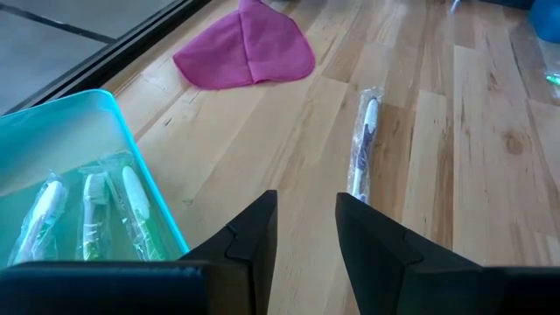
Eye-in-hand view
the toothbrush @ column 96, row 195 offset left or right of the fingertips ... Left by 0.166 meters.
the toothbrush @ column 96, row 195 forward distance from tips along the gripper's axis ... 0.114 meters.
L/R offset from the fingertips to the blue bin @ column 68, row 131 ... Left by 0.200 meters.
